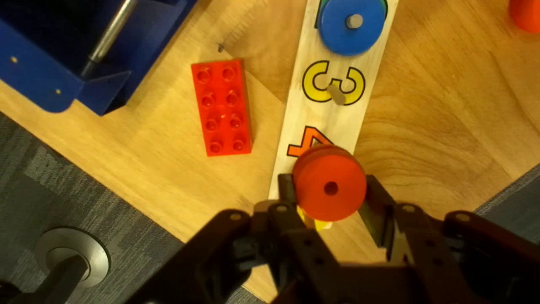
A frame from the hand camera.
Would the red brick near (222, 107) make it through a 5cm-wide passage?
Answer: yes
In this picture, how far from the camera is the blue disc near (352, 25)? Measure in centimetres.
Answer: The depth is 16.9cm.
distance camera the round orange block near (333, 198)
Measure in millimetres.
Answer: 166mm or so.
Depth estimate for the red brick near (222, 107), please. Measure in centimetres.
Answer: It's roughly 20.3cm from the lens.
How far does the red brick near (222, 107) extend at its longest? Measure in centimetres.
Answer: Roughly 6.3cm at its longest.
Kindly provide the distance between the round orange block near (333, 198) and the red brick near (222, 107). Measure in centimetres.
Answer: roughly 9.2cm
